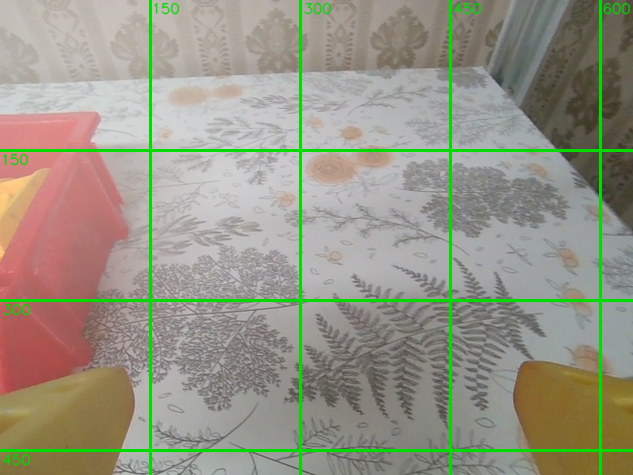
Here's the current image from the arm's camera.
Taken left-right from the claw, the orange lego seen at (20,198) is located 15.3 cm to the left.
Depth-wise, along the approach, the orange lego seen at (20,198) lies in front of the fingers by 11.6 cm.
